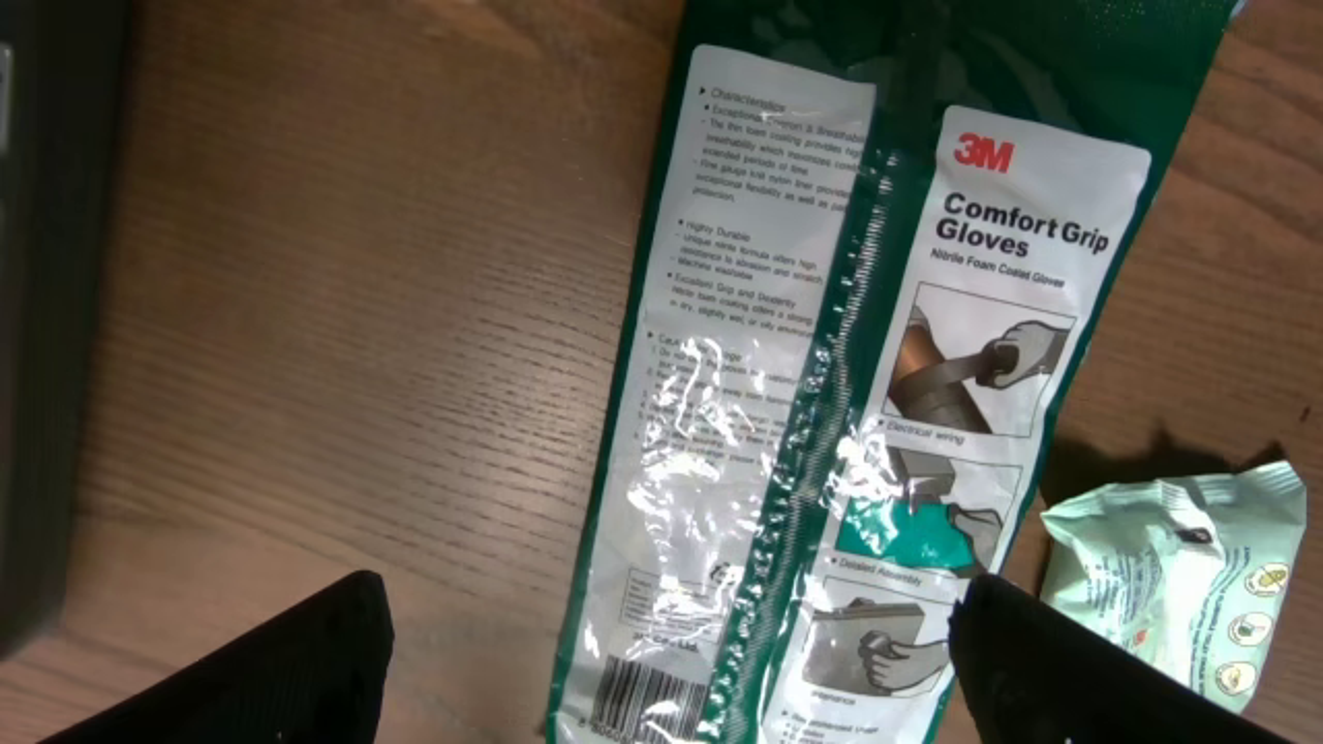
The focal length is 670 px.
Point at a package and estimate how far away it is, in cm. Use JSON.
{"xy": [916, 145], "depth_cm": 17.7}
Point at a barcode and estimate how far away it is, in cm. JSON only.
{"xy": [645, 703], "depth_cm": 22.9}
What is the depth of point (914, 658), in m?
0.22
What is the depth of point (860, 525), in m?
0.20
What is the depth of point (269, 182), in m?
0.20
